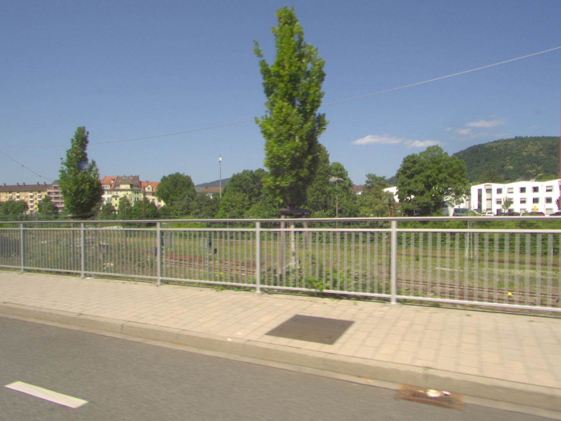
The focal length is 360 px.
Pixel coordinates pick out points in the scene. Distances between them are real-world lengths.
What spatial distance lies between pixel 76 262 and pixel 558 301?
4023 centimetres

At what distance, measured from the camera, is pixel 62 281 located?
27.6ft

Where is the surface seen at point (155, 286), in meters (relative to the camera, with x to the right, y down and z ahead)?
(-2.52, 1.49, 7.54)

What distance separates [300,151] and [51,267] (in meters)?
7.82

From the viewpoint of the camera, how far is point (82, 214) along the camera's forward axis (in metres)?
11.1

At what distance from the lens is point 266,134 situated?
24.9 ft

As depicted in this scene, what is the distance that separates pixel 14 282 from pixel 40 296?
2053 millimetres

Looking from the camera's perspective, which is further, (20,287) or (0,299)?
(20,287)

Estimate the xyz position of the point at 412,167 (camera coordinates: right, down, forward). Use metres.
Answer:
(29.21, -9.02, 77.81)

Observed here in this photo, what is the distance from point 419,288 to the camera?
129 feet

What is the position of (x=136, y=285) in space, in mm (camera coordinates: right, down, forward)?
(-2949, 1494, 7705)

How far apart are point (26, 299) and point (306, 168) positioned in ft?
18.3

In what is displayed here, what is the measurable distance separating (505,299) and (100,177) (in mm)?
36629

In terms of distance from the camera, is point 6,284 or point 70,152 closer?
point 6,284

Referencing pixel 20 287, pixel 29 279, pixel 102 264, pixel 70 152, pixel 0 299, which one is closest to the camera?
pixel 0 299

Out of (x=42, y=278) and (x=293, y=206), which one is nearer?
(x=293, y=206)

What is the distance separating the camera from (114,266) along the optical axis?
936 cm

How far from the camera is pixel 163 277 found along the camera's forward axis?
26.2ft

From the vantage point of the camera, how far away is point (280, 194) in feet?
25.1

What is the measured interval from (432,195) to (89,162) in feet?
243

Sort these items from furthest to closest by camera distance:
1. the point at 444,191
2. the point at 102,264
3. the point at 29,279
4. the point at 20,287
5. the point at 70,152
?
the point at 444,191
the point at 70,152
the point at 102,264
the point at 29,279
the point at 20,287

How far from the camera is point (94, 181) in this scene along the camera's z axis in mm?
11185

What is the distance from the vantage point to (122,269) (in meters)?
9.28
